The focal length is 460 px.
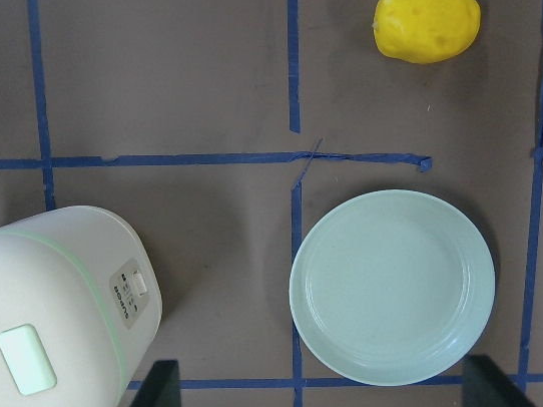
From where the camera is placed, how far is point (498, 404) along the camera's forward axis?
0.121 meters

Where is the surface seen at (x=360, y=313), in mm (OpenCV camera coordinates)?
(90, 112, 470)

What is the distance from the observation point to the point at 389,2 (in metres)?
0.381

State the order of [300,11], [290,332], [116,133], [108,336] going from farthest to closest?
[290,332], [116,133], [300,11], [108,336]

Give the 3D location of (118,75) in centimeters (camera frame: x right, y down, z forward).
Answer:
(-14.6, -12.2, 44.5)

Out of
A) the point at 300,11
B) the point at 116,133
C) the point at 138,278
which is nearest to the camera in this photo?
the point at 138,278

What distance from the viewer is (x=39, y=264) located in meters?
0.302

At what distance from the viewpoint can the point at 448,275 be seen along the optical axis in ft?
1.507

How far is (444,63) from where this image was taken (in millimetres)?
431

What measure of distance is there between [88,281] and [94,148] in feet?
0.588

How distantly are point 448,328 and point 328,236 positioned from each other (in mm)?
158

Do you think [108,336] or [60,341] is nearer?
[60,341]

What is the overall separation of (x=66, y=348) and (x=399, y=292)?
30.8cm

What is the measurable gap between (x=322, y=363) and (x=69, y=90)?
14.72 inches

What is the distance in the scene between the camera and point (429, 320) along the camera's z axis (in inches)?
18.47

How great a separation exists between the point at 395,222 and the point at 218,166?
181 mm

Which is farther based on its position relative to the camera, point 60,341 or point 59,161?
point 59,161

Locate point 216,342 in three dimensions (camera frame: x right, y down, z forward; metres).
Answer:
(-0.057, 0.146, 0.491)

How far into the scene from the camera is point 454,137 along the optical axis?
0.443 metres

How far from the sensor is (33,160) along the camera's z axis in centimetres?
46.3

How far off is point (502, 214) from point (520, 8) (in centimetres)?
19.5

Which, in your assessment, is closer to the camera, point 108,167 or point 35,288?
point 35,288

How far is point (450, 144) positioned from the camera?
0.445 metres
